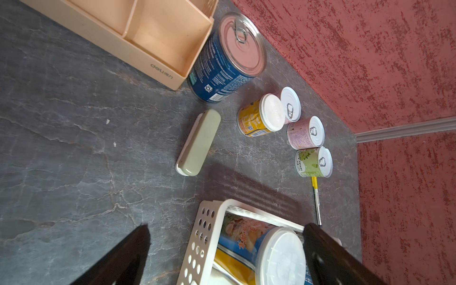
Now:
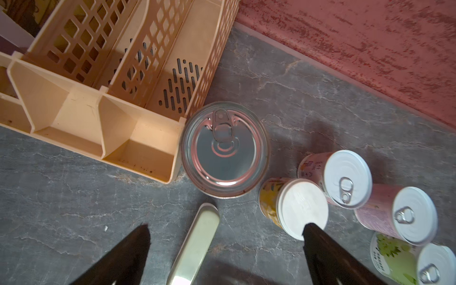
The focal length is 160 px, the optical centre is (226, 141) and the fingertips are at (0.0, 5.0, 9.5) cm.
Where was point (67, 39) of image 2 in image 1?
out of view
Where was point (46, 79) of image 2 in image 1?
out of view
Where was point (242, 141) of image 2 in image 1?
[251, 46]
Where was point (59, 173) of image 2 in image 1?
[41, 51]
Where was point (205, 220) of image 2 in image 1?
[212, 116]
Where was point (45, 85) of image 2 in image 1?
out of view
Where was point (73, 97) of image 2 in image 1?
out of view
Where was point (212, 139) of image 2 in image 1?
[235, 35]
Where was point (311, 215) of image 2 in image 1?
[278, 115]
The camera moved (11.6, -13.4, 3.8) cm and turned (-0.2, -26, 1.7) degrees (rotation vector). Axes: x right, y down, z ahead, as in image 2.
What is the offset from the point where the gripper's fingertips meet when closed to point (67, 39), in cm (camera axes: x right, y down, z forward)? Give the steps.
Same point in image 1: out of view, so can't triangulate
Depth ≈ 18.2 cm
Right of the camera ≈ -18.2 cm
Down from the camera ≈ -10.9 cm
Offset = (right, down, depth) − fingertips = (-18.2, -10.9, 18.2) − (0.0, 5.0, 9.5) = (-18.2, -15.9, 8.7) cm
Is that point where the fingertips would close? no
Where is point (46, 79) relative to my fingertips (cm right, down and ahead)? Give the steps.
Same point in image 1: out of view, so can't triangulate
Depth ≈ 17.5 cm
Right of the camera ≈ -19.8 cm
Down from the camera ≈ -6.4 cm
Offset = (right, down, depth) − fingertips = (-19.8, -6.4, 17.5) − (0.0, 5.0, 9.5) = (-19.8, -11.4, 8.0) cm
Is that point where the fingertips would close? no
